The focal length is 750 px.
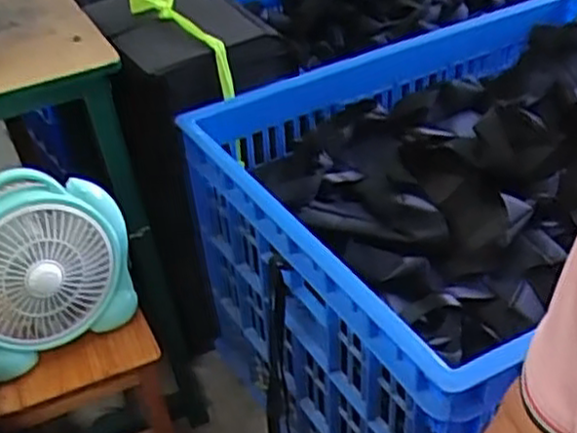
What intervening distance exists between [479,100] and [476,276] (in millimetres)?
389

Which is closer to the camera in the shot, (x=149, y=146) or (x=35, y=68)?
(x=35, y=68)

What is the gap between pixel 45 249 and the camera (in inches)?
34.97

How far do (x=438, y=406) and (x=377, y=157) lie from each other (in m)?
0.462

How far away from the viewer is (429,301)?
2.965 feet

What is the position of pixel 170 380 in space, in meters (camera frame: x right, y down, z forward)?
(-0.213, 0.296, 1.338)

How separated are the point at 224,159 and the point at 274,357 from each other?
0.319 metres

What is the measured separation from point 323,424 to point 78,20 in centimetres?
66.7

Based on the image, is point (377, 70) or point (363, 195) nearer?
point (363, 195)

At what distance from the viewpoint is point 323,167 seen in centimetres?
104.2

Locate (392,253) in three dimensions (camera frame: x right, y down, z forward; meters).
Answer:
(0.128, 0.045, 0.931)

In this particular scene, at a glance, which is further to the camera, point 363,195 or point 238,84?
point 238,84

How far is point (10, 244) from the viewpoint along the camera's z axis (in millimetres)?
862

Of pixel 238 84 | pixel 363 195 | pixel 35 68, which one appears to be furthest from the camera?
pixel 238 84

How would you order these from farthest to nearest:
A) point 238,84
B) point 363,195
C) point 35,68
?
point 238,84
point 363,195
point 35,68

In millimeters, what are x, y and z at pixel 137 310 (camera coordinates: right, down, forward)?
(-204, 127, 1003)

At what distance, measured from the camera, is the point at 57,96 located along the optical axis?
938mm

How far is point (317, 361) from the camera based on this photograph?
0.992 meters

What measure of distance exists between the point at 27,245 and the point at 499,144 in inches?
25.99

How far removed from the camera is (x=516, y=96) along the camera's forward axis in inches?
48.82

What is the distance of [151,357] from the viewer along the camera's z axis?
94.5 centimetres

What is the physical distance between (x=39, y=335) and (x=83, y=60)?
365 millimetres

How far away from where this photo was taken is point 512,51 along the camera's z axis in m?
1.407
